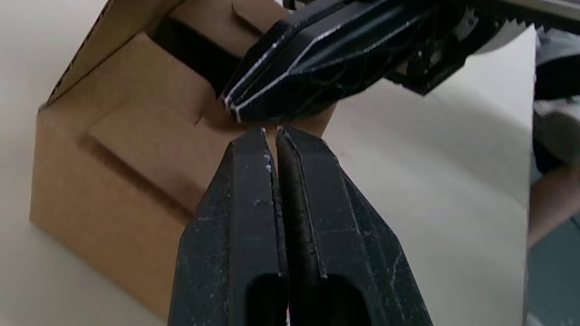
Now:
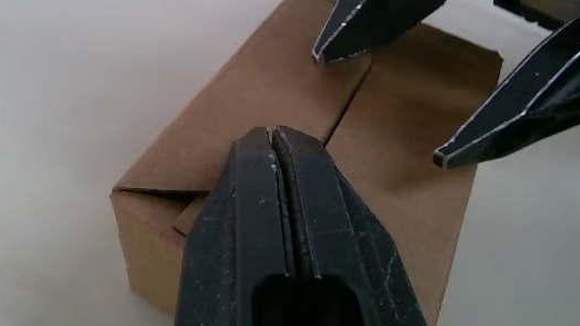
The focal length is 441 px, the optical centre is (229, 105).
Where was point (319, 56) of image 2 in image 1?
moved
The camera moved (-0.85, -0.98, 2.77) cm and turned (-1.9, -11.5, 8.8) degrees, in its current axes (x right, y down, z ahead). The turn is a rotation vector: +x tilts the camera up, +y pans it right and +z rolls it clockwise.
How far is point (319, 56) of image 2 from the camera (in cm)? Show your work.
In image 1: it moved, so can't triangulate
Depth by eye ~ 11.9 cm
